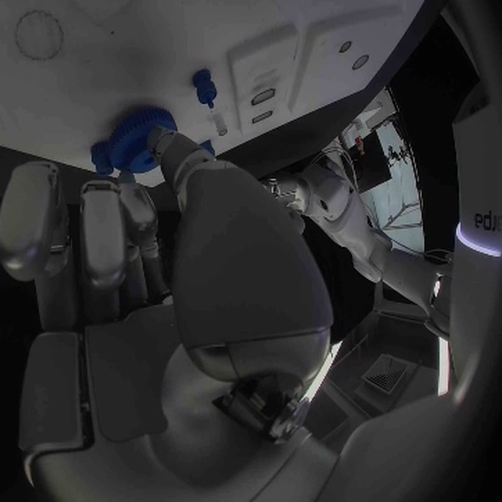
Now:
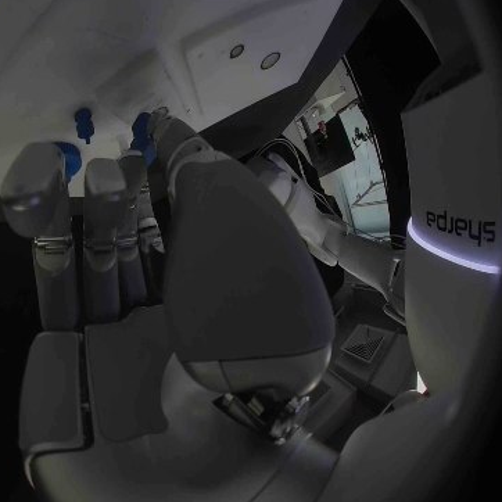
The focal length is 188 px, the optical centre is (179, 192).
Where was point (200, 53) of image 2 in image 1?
[323, 40]
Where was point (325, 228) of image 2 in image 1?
[372, 242]
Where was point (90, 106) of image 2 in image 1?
[216, 67]
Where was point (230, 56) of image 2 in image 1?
[340, 50]
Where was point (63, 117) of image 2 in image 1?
[185, 71]
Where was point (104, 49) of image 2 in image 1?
[260, 5]
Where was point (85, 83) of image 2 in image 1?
[225, 37]
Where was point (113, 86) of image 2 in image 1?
[251, 49]
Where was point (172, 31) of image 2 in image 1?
[311, 12]
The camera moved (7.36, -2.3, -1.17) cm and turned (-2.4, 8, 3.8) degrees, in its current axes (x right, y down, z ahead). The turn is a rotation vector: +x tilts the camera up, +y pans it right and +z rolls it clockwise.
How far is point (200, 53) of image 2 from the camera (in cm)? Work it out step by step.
In image 1: (323, 40)
Lens distortion: too large to triangulate
Depth ~ 12.1 cm
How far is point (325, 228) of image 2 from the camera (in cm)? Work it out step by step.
In image 1: (372, 242)
Lens distortion: too large to triangulate
Depth ~ 43.8 cm
